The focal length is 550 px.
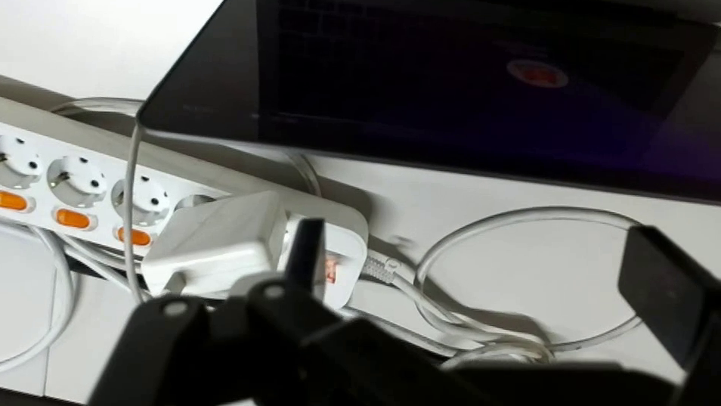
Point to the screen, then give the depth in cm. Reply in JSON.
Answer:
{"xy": [446, 75], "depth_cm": 23.6}

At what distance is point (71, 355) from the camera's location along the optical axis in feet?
1.682

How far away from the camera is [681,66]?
11.00 inches

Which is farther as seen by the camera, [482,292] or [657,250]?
[482,292]

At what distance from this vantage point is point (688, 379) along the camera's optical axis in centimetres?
8.4

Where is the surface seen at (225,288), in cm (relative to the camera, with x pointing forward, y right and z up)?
(32.0, -7.7, -4.9)

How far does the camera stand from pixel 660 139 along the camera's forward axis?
0.214 metres

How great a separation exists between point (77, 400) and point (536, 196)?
0.462 m

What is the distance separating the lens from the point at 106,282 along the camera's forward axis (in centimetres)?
47.1

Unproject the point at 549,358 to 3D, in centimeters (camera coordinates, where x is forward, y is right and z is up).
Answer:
(48.3, 16.4, -13.5)

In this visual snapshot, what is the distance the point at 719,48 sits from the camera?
1.023ft

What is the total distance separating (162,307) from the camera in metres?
0.107

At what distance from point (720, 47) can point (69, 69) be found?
0.415m

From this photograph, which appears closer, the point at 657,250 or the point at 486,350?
the point at 657,250

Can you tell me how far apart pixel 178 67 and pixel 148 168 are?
0.180 meters

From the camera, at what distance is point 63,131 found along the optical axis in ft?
1.219

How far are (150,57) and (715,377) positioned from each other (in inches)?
14.76

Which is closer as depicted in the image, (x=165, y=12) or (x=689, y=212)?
(x=165, y=12)
